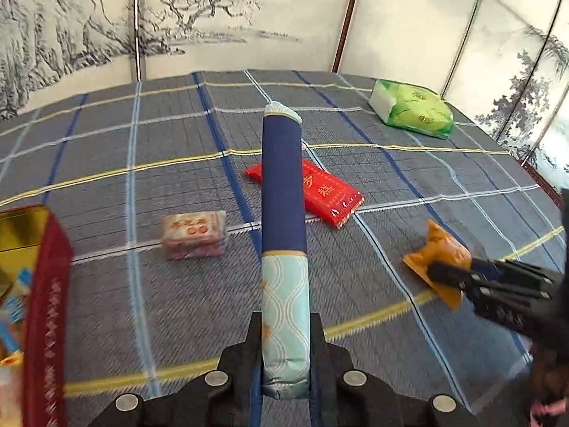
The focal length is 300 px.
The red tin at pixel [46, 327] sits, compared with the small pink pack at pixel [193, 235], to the left in the photo.
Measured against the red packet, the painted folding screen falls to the left in the image.
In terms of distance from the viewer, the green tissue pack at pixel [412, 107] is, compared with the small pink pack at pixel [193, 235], farther.
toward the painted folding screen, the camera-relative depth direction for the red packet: farther
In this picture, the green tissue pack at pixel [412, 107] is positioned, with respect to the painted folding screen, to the right.
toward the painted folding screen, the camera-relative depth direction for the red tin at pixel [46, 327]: farther
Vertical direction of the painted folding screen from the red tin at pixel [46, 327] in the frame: up
